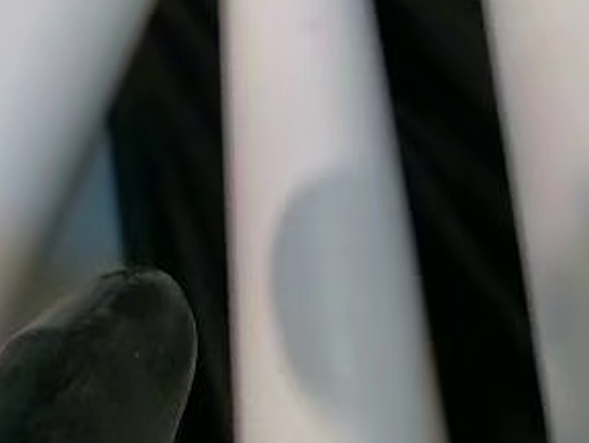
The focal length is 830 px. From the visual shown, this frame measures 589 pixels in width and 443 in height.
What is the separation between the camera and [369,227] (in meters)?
0.144

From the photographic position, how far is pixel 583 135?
12.2 centimetres

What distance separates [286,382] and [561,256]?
1.87 inches

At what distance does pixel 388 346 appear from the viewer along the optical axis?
134mm

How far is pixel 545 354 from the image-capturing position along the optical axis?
0.390 feet

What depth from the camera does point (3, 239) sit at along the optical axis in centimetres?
15.2

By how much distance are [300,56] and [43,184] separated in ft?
0.178

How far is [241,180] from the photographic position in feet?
0.510

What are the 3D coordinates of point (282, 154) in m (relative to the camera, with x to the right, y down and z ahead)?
(-0.002, -0.012, 0.152)

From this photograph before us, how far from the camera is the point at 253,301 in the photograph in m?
0.143

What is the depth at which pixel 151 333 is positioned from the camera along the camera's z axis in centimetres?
9.4

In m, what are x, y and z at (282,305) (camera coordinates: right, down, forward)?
(-0.002, 0.014, 0.139)

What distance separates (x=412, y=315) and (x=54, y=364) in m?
0.075

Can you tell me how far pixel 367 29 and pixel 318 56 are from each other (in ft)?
0.046

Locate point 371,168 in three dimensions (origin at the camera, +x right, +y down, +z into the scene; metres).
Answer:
(0.014, -0.010, 0.150)

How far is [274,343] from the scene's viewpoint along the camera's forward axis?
0.138 metres
